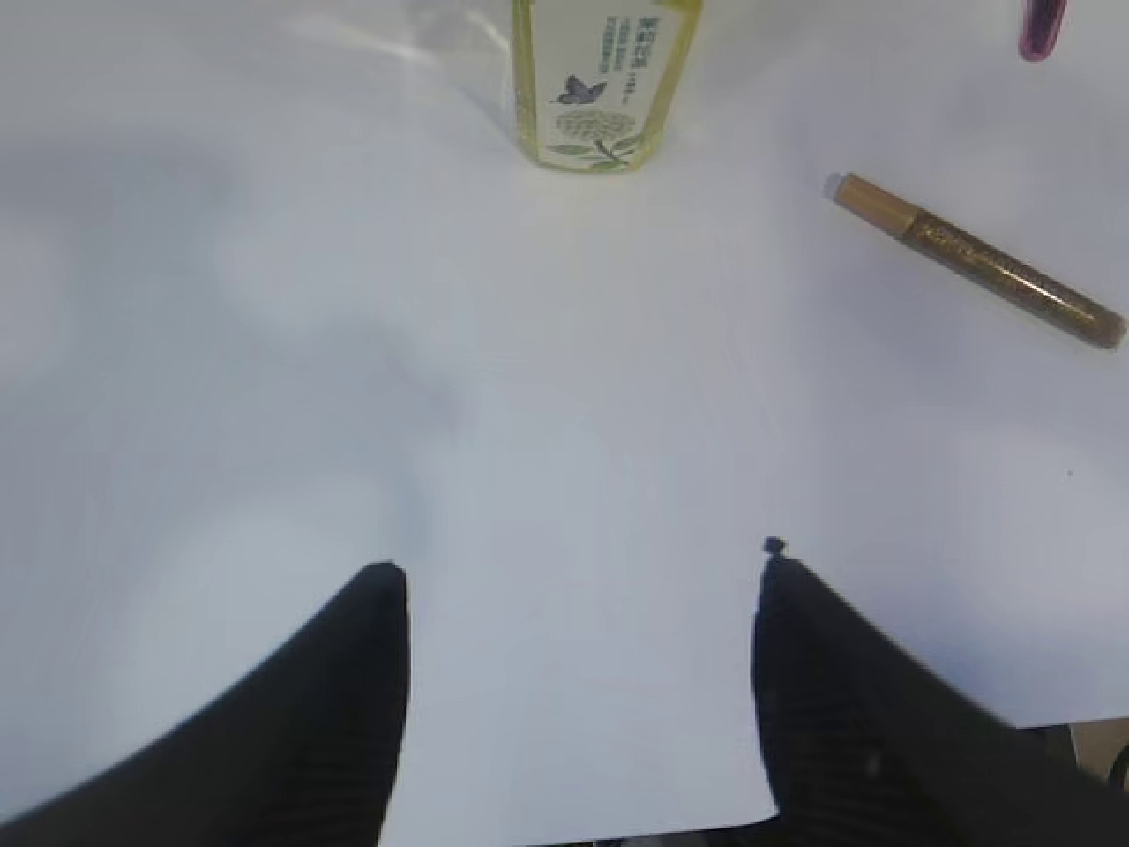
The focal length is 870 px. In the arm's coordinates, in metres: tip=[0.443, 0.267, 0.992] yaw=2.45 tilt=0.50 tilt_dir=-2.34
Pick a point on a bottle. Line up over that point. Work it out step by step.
Bottle: pixel (600, 73)
Going straight down, the gripper lands at: (549, 549)
Gap right in the picture ≈ 0.013 m
Gap up in the picture ≈ 0.156 m
Picture right, in the arm's axes = (cos(yaw), sin(yaw)) = (cos(2.45), sin(2.45)) = (-0.770, 0.638)
Picture up, in the arm's axes = (-sin(yaw), cos(yaw)) = (-0.638, -0.770)
Move = gap right × picture right + gap up × picture up = 0.013 × (-0.770, 0.638) + 0.156 × (-0.638, -0.770) = (-0.110, -0.112) m
New position = tip + move = (0.443, 0.267) + (-0.110, -0.112) = (0.333, 0.155) m
Distance to move = √((-0.110)² + (-0.112)²) = 0.157 m
Already lined up (within 0.02 m)? 0.157 ≥ 0.02, so no
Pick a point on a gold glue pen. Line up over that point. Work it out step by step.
Gold glue pen: pixel (979, 263)
Going straight down, the gripper lands at: (549, 549)
Gap right in the picture ≈ 0.174 m
Gap up in the picture ≈ 0.117 m
Picture right, in the arm's axes = (cos(yaw), sin(yaw)) = (cos(2.45), sin(2.45)) = (-0.770, 0.638)
Picture up, in the arm's axes = (-sin(yaw), cos(yaw)) = (-0.638, -0.770)
Move = gap right × picture right + gap up × picture up = 0.174 × (-0.770, 0.638) + 0.117 × (-0.638, -0.770) = (-0.209, 0.021) m
New position = tip + move = (0.443, 0.267) + (-0.209, 0.021) = (0.234, 0.288) m
Distance to move = √((-0.209)² + 0.021²) = 0.210 m
Already lined up (within 0.02 m)? 0.210 ≥ 0.02, so no
